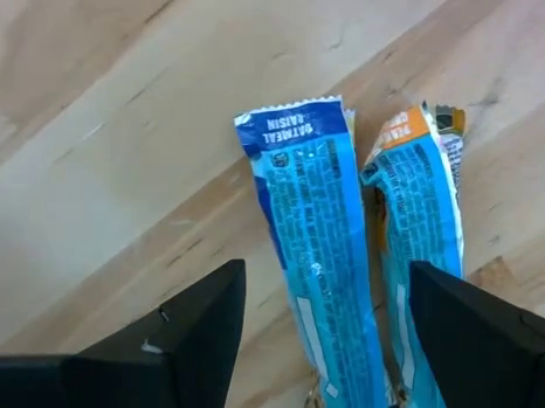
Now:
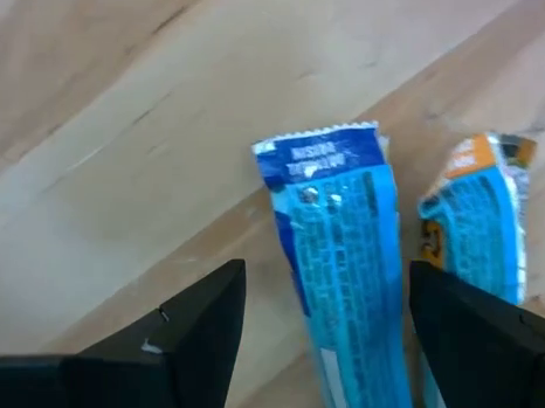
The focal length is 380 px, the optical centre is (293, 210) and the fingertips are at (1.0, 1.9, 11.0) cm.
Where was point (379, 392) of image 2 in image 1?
[349, 334]
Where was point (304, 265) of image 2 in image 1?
[279, 222]
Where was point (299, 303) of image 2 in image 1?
[277, 256]
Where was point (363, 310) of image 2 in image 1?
[331, 260]
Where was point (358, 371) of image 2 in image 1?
[330, 316]
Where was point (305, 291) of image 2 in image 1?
[281, 245]
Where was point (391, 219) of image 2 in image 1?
[352, 179]
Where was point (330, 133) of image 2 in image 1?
[300, 107]
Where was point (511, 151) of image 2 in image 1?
[447, 121]
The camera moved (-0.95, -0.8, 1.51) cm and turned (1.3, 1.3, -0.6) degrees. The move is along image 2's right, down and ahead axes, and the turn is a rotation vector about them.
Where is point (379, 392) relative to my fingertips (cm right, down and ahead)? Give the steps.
Match in image 1: (349, 334)
Lens distortion: small
Corrected for the turn = (349, 334) rotated by (-1.3, -1.3, 0.6) degrees = (339, 344)
Shift in y = 344 - 392 = -48 px
Pixels from centre = 344 - 210 = 134 px
Depth = (focal length · move down - pixels from centre · move ahead) / shift = (380 · (-0.8) - 134 · 1.51) / (-48) = (-304 - 202.34) / (-48) = -506.34 / (-48) = 10.5 cm
Right of the camera = (x - centre x) · depth / focal length = (379 - 293) · 10.5 / 380 = 2.4 cm
Down from the camera = (y - centre y) · depth / focal length = (392 - 210) · 10.5 / 380 = 5.0 cm
From the fingertips = (right, down, depth) - fingertips = (2.4, 5.0, 10.5) - (1.0, 1.9, 11.0) = (1.4, 3.1, -0.5) cm
Would closing now pinch that exact spot? no
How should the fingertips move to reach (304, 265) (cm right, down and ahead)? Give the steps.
Match in image 1: (279, 222)
Lens distortion: small
Corrected for the turn = (279, 222) rotated by (-1.3, -1.3, 0.6) degrees = (270, 230)
Shift in y = 230 - 265 = -35 px
Pixels from centre = 230 - 210 = 20 px
Depth = (focal length · move down - pixels from centre · move ahead) / shift = (380 · (-0.8) - 20 · 1.51) / (-35) = (-304 - 30.2) / (-35) = -334.2 / (-35) = 9.5 cm
Right of the camera = (x - centre x) · depth / focal length = (304 - 293) · 9.5 / 380 = 0.3 cm
Down from the camera = (y - centre y) · depth / focal length = (265 - 210) · 9.5 / 380 = 1.4 cm
From the fingertips = (right, down, depth) - fingertips = (0.3, 1.4, 9.5) - (1.0, 1.9, 11.0) = (-0.7, -0.5, -1.5) cm
Would closing now pinch that exact spot? yes
